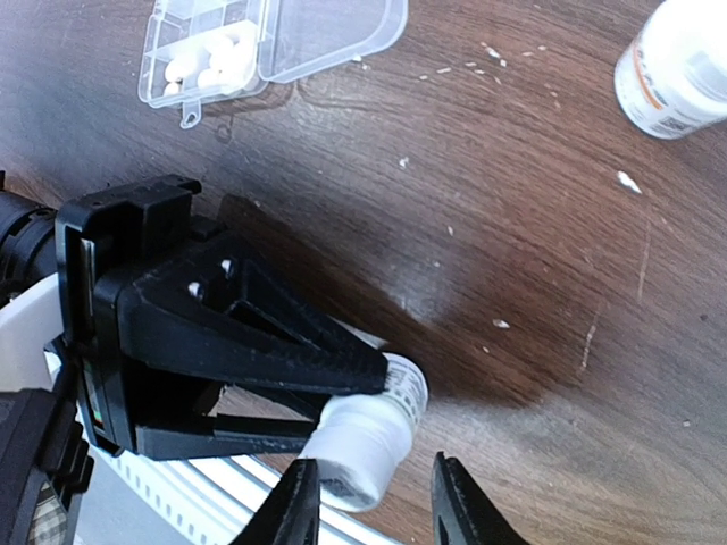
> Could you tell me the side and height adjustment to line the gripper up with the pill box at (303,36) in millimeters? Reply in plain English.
About 28 mm to the left and 118 mm up.
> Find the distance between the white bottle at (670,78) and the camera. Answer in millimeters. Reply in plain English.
About 64 mm from the camera.
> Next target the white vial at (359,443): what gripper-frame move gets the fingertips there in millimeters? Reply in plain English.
I'd say 4 mm to the left, 6 mm up and 7 mm forward.
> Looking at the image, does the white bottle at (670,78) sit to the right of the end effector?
Yes.
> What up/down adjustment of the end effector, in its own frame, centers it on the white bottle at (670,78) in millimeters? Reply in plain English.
About 103 mm up.
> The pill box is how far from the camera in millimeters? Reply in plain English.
I'd say 132 mm.
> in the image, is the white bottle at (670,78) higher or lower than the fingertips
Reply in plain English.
In the image, the white bottle at (670,78) appears higher than the fingertips.
